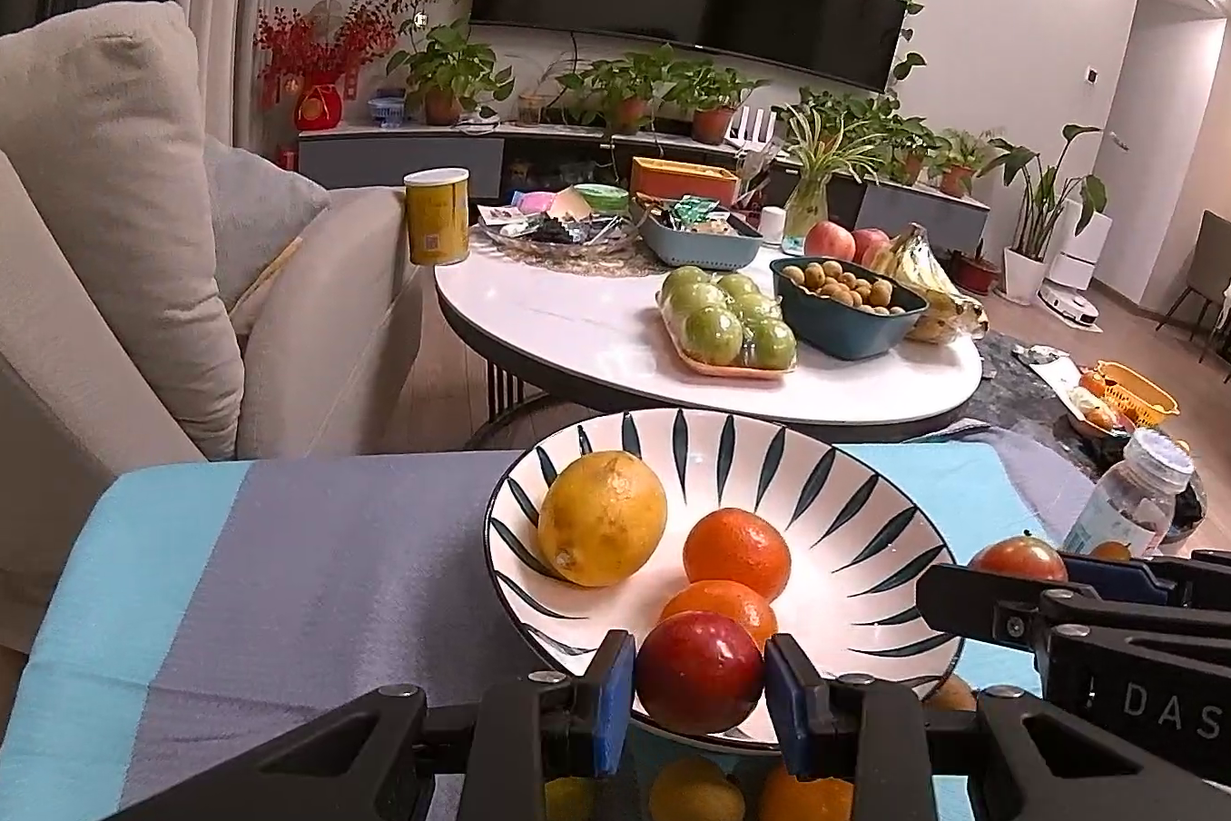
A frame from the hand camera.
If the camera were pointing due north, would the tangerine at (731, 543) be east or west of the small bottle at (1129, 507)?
west

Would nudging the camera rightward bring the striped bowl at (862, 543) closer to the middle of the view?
yes

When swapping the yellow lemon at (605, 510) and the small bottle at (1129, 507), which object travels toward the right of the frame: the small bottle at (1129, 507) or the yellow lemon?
the yellow lemon

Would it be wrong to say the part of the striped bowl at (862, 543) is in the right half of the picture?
no

